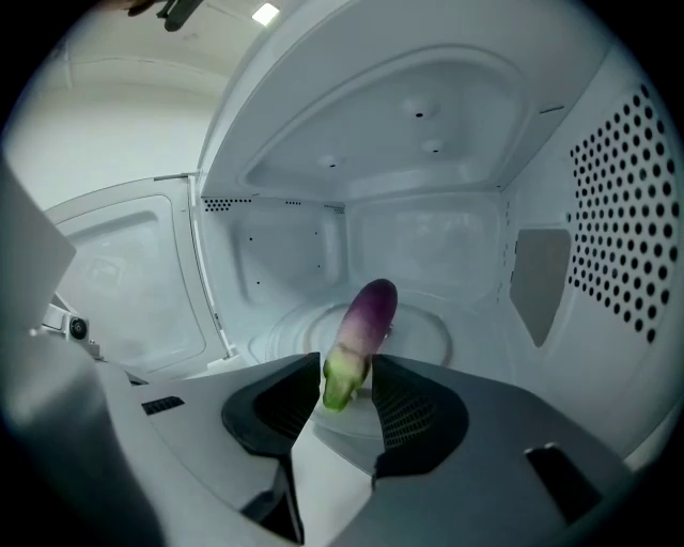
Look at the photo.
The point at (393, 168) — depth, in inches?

approximately 7in

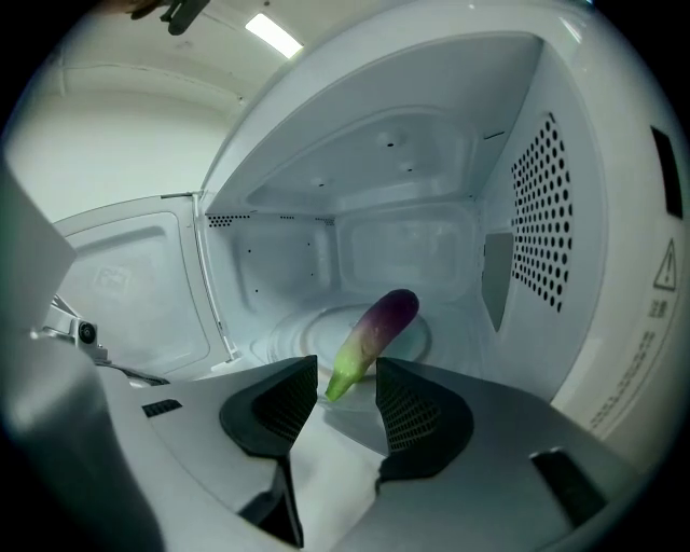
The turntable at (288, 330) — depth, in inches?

approximately 9in

